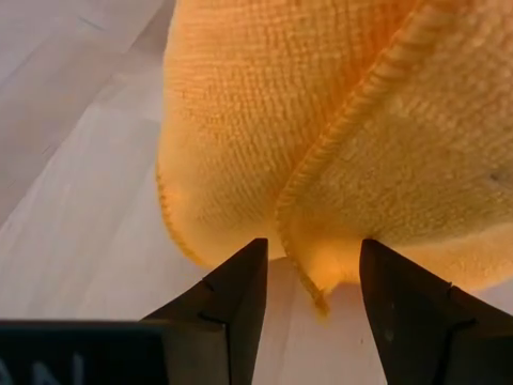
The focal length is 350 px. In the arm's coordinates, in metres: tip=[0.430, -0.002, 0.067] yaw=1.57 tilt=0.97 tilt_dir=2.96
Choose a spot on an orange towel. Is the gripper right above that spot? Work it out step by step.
Orange towel: at (403, 122)
Spot straight below the gripper: (310, 263)
Offset right in the picture ≈ 0.005 m
Offset up in the picture ≈ 0.011 m
Picture right, in the arm's axes = (cos(yaw), sin(yaw)) = (cos(1.57), sin(1.57)) = (0.001, 1.000)
Picture up, in the arm's axes = (-sin(yaw), cos(yaw)) = (-1.000, 0.001)
Move = offset right × picture right + offset up × picture up = 0.005 × (0.001, 1.000) + 0.011 × (-1.000, 0.001) = (-0.011, 0.005) m
New position = tip + move = (0.430, -0.002) + (-0.011, 0.005) = (0.419, 0.003) m
Length of the move = √((-0.011)² + 0.005²) = 0.012 m
Lined up (within 0.02 m)? 0.012 < 0.02, so yes
